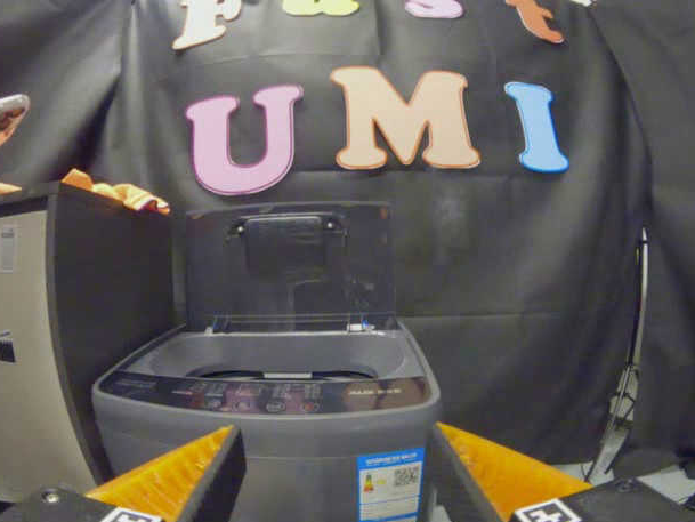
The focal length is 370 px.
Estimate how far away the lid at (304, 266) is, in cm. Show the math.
Real size ≈ 34.2 cm
Endpoints: (185, 268), (391, 265)
Apparent size = √((391 - 185)² + (268 - 265)²) = 206 px
Distance from the camera = focal length · real size / apparent size = 370 · 34.2 / 206 = 61.4 cm
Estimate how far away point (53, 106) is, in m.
0.649
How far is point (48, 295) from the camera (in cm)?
29.2
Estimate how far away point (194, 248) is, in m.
0.586
